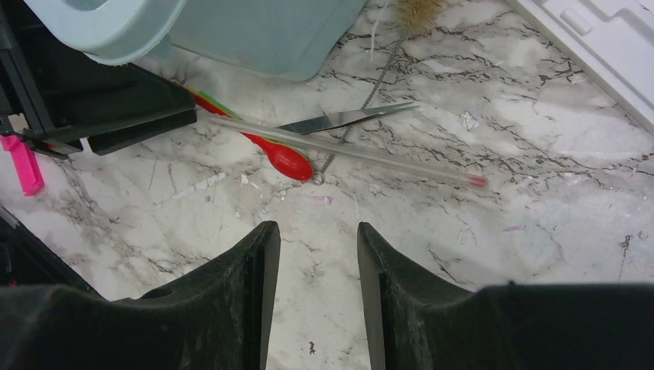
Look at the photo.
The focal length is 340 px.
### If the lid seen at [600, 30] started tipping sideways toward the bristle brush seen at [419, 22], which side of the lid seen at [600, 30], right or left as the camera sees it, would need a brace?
Left.

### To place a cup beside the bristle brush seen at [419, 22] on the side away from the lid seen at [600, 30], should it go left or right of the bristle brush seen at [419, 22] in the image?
Left.

